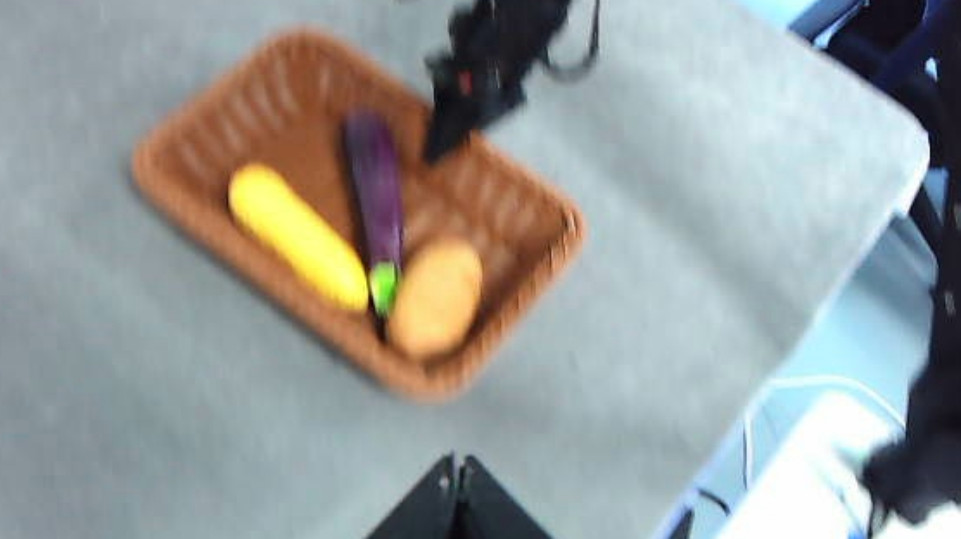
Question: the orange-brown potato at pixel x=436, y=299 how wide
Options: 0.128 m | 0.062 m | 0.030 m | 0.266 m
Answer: 0.062 m

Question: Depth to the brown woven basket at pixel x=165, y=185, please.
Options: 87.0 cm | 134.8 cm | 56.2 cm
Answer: 56.2 cm

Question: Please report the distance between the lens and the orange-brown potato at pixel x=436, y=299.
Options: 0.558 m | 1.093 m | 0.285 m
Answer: 0.558 m

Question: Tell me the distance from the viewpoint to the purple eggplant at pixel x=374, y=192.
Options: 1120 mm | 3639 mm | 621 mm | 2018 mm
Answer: 621 mm

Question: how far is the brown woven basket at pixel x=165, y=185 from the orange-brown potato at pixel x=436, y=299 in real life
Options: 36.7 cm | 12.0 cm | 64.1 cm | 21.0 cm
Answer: 21.0 cm

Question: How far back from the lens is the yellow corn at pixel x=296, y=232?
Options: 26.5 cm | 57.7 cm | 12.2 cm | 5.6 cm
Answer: 57.7 cm

